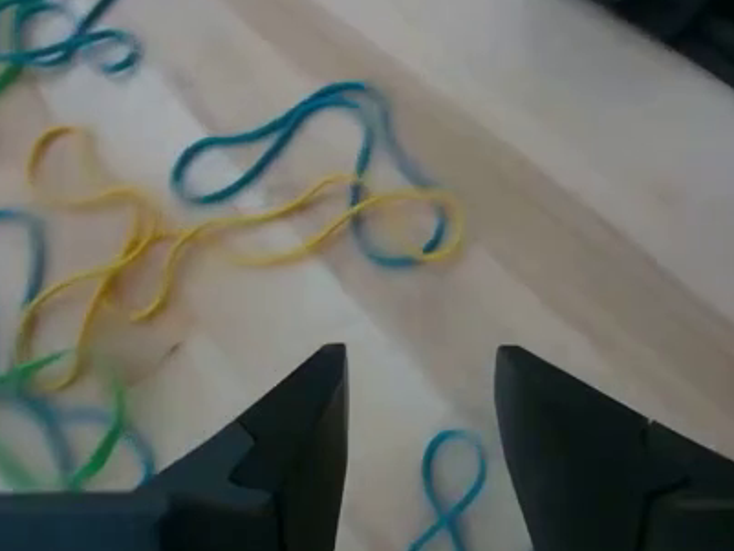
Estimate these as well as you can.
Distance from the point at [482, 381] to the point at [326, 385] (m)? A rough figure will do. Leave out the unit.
0.11
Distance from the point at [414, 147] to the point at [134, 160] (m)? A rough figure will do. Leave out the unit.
0.11
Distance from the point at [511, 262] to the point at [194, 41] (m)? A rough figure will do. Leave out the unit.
0.17
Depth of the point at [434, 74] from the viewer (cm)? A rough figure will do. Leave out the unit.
22
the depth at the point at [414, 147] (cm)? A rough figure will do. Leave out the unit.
21
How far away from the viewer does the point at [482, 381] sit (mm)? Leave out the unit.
183
